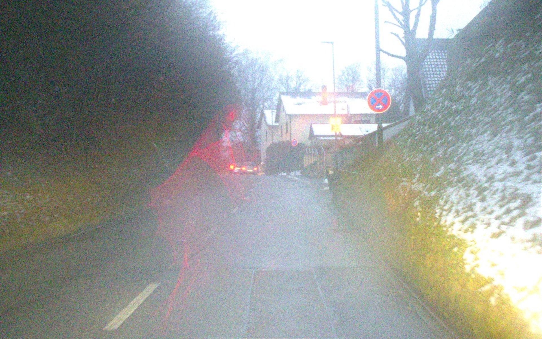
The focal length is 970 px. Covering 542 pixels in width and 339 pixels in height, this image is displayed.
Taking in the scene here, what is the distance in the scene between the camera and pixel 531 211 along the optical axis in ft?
27.0

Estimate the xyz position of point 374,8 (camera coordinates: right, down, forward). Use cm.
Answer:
(253, -379, 2336)

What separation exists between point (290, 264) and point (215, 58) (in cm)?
1860

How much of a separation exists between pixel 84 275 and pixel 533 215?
671 centimetres

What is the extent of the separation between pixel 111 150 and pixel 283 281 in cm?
1988

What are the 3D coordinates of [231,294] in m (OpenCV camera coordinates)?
(-0.43, 1.43, 10.81)

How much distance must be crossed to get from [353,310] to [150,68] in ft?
72.2

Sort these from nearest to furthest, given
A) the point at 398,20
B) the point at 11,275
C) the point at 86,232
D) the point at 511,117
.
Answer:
the point at 511,117
the point at 11,275
the point at 86,232
the point at 398,20

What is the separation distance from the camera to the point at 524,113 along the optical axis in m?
11.2

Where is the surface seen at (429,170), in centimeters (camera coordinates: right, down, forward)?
(239, 7, 1446)

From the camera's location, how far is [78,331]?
8.59m

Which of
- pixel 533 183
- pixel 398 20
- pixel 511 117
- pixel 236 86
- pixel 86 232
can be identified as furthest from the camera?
pixel 236 86

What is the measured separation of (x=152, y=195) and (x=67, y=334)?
23.9 metres

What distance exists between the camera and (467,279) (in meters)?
8.39

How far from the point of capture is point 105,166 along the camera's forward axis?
29768 mm

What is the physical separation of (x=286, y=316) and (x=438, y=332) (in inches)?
59.1

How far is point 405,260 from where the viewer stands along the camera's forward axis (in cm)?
1222

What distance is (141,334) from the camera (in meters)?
8.43

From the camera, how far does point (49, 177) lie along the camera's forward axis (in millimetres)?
21440

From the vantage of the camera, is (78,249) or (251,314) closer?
(251,314)

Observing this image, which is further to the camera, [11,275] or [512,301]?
[11,275]

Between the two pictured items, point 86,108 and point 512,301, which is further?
point 86,108

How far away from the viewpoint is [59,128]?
28.3 m
